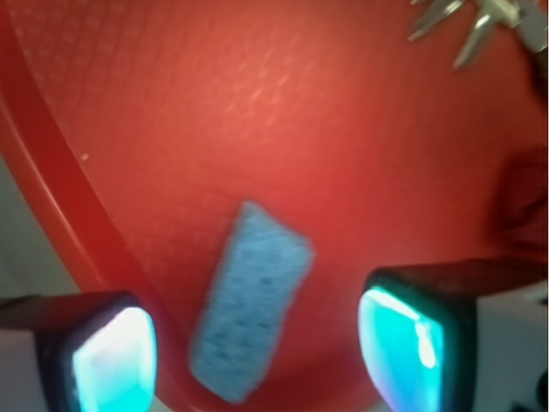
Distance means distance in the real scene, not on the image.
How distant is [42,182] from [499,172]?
18.9cm

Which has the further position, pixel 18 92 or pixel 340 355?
pixel 340 355

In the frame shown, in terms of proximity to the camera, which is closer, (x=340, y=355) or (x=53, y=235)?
(x=53, y=235)

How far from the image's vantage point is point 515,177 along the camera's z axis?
4.45 inches

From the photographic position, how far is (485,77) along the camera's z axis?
0.117 metres

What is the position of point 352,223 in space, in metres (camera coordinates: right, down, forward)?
(0.039, 0.006, 0.120)

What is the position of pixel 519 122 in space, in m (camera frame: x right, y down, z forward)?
(0.121, -0.041, 0.120)

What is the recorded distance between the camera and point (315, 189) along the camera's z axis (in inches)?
4.60

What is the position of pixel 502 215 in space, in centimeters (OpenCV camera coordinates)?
(10.8, 0.3, 11.9)

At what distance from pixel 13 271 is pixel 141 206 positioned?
6.9 cm

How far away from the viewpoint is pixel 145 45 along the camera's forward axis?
0.106 m

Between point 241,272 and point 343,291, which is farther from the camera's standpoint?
point 343,291

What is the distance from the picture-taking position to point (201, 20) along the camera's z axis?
0.106m

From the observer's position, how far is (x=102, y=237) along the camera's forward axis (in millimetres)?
106

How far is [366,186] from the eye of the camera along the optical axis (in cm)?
11.8

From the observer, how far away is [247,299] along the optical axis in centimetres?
9.7

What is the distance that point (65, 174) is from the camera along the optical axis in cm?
10.2

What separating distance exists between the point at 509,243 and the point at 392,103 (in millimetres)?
89

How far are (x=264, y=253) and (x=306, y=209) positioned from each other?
0.032 m

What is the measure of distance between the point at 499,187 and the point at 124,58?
0.171m

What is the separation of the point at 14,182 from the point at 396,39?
172mm
